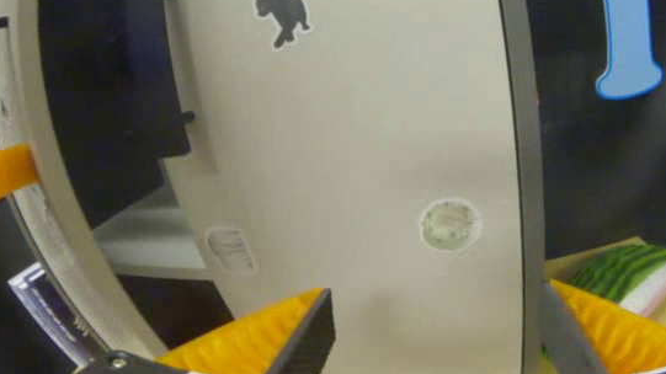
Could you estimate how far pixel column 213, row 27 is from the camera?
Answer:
Roughly 8.9 inches.
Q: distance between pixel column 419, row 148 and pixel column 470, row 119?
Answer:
Straight line: 1.5 inches.
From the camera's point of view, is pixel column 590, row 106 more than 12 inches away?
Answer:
yes
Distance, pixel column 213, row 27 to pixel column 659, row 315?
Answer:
About 25.8 inches.
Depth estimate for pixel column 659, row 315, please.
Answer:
Its depth is about 15.5 inches.
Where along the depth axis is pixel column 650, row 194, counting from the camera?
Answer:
Looks like 21.2 inches.
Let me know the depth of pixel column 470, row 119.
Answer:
Close to 8.7 inches.
